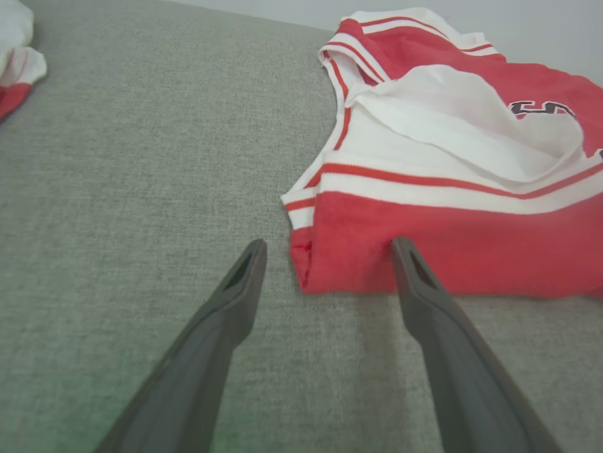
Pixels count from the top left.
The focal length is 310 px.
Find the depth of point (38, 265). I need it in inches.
4.1 inches
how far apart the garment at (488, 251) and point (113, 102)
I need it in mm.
187 millimeters
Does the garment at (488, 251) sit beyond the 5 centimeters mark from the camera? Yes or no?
yes
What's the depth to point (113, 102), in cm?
15.7 centimeters
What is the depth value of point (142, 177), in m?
0.130 meters
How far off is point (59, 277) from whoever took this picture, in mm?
102 millimeters
